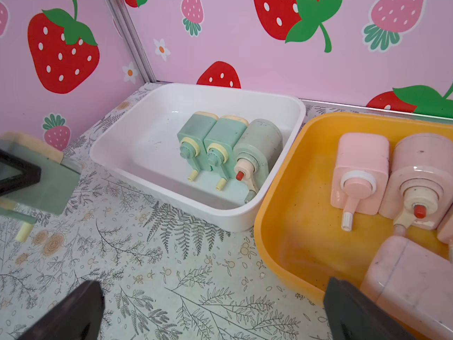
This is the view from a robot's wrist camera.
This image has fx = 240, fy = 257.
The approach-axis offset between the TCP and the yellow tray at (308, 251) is 15.6 cm.
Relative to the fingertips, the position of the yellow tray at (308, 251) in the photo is higher.
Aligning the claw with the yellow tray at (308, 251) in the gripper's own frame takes 11.9 cm to the right and 13.7 cm down.
